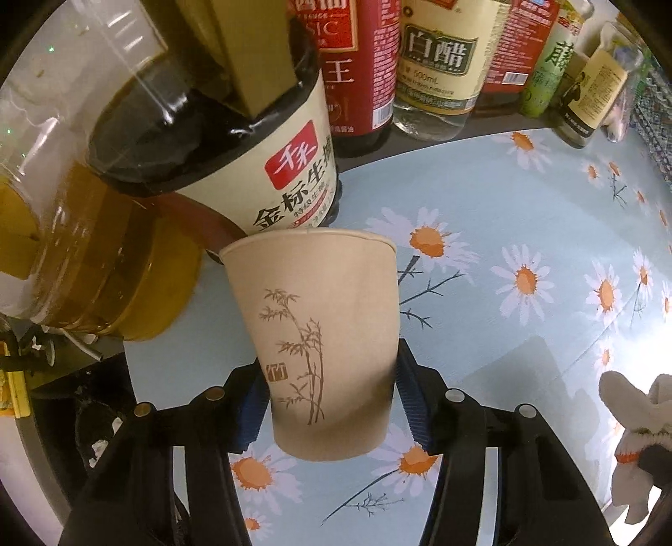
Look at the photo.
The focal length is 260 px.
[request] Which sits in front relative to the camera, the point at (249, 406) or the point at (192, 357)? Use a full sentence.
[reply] Of the point at (192, 357) and the point at (249, 406), the one nearer the lens is the point at (249, 406).
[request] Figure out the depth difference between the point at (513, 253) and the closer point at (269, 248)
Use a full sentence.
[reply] Compared with the point at (269, 248), the point at (513, 253) is farther from the lens by 5.9 cm.
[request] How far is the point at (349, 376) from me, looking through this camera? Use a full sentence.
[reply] In this image, the depth of the point at (349, 376) is roughly 8.6 cm.
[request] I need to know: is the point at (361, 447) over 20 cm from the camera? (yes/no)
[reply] No.
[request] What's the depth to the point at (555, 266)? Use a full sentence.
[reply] The estimated depth of the point at (555, 266) from the camera is 13.9 cm.
